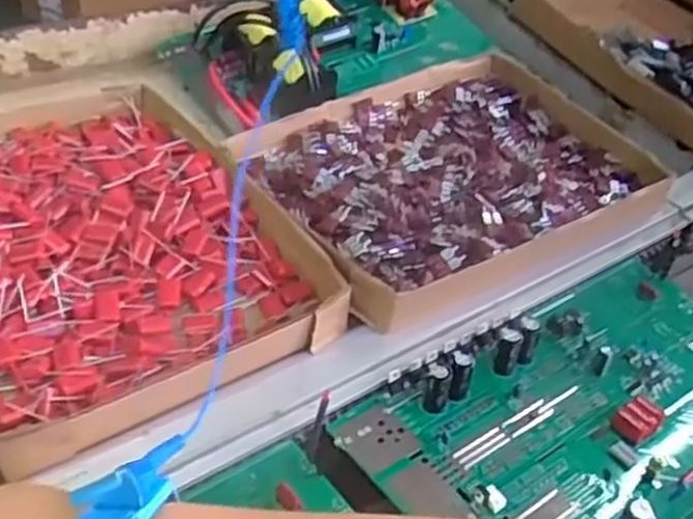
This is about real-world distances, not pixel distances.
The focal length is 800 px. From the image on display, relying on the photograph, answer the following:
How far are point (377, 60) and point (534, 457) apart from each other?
1.527 feet

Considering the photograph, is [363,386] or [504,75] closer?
[363,386]

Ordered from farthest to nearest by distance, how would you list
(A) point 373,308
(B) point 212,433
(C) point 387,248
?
1. (C) point 387,248
2. (A) point 373,308
3. (B) point 212,433

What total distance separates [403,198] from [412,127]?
14.2 centimetres

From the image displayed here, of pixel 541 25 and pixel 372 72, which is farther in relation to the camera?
pixel 541 25

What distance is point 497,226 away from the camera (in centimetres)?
60.0

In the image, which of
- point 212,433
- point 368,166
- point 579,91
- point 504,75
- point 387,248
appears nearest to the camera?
point 212,433

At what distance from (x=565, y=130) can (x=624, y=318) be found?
8.68 inches

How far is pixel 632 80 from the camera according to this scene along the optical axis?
810 mm

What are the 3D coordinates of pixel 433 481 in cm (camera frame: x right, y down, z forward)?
(5.0, 12.8, 45.7)

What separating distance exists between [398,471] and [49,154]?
353 mm

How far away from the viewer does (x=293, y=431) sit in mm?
465

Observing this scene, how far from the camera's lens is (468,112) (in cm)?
75.1

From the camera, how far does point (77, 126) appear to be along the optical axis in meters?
0.662

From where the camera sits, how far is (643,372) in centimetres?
53.9

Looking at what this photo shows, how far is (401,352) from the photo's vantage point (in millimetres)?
519

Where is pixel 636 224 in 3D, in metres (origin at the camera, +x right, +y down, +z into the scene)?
(0.240, -0.029, 0.655)

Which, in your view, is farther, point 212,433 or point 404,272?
point 404,272

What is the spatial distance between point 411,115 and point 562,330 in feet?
0.911

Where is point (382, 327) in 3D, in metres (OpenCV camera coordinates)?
(0.024, 0.045, 0.527)

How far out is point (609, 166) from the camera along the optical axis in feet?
2.296

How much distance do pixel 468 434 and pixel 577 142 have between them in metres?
0.351

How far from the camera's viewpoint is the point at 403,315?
1.759ft
